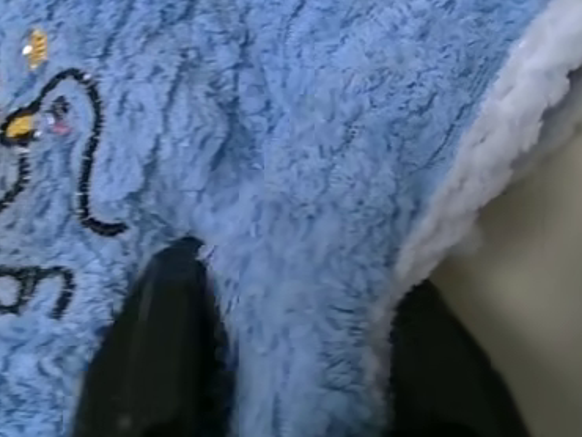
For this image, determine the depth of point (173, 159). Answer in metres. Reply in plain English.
In this image, the depth of point (173, 159) is roughly 0.107 m.
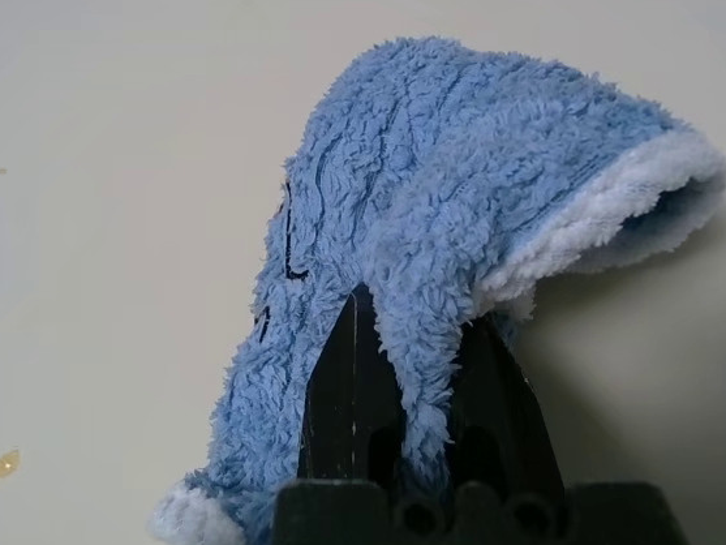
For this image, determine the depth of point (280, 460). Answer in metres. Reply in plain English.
In this image, the depth of point (280, 460) is roughly 0.098 m.
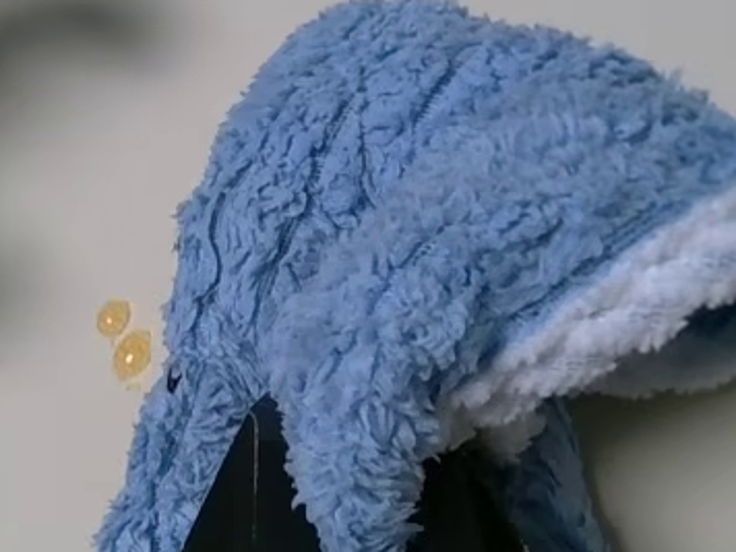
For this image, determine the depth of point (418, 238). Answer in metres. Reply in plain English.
In this image, the depth of point (418, 238) is roughly 0.098 m.
